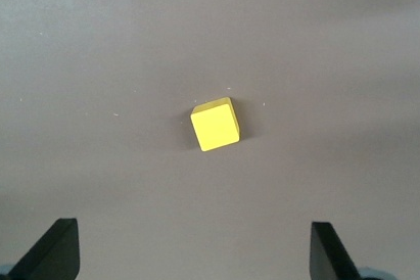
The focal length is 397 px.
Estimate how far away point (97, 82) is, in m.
0.528
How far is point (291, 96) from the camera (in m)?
0.524
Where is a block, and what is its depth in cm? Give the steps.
Position in the image: (216, 124)
Edges: (195, 130), (237, 118)
Size in the image = √((237 - 195)² + (130 - 118)²) = 44 px
True size ≈ 5.3 cm
Distance from the camera = focal length · true size / size in the image = 397 · 5.3 / 44 = 47.8 cm
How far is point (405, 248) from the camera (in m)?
0.556
